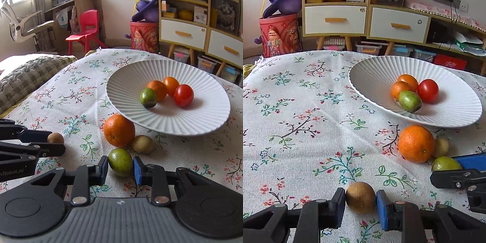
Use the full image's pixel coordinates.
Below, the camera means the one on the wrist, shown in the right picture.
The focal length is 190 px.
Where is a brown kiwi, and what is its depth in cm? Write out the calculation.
Pixel: (361, 197)
Edges: (361, 182), (361, 214)
Size in pixels = 214 - 182 = 32 px
Real size: about 2.6 cm
Distance = focal length * real size / size in pixels = 190 * 2.6 / 32 = 15.4 cm
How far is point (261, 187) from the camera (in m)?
0.169
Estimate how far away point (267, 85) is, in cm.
28.1
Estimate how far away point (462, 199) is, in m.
0.181
